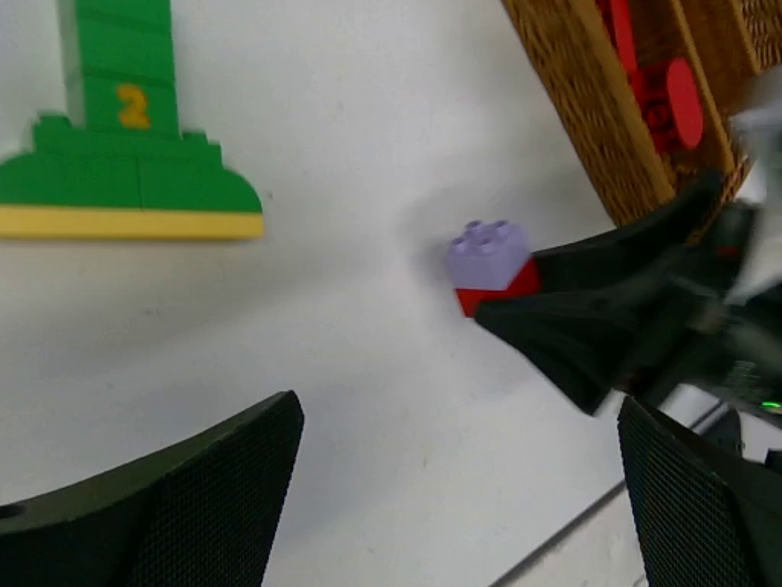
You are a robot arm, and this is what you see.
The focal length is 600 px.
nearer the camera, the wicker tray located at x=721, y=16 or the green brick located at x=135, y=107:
The green brick
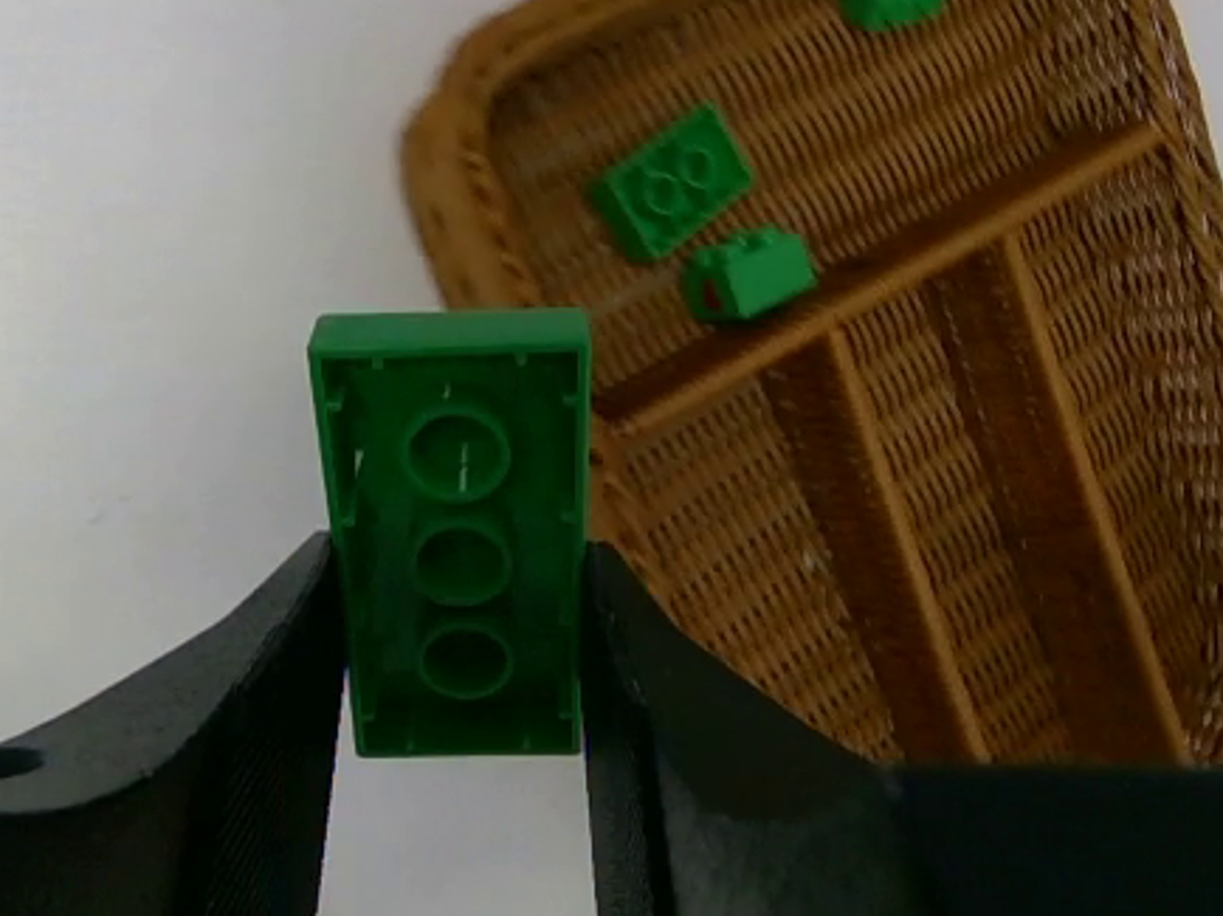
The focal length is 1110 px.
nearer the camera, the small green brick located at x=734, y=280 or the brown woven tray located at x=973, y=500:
The small green brick
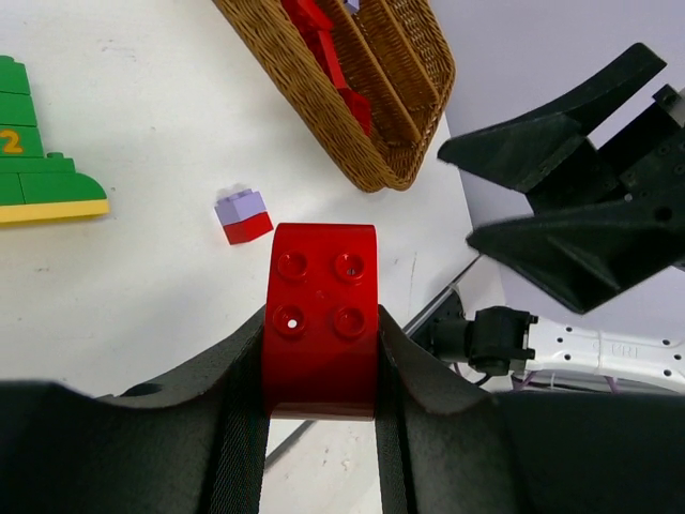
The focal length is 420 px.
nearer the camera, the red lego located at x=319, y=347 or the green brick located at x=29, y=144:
The red lego
